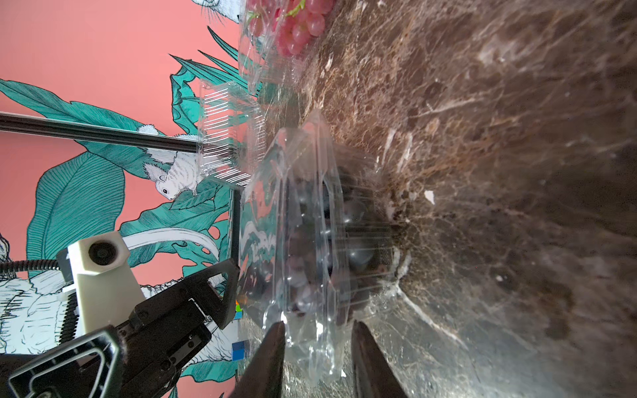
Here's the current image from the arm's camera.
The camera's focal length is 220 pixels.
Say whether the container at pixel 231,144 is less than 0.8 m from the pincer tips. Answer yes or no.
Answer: Yes.
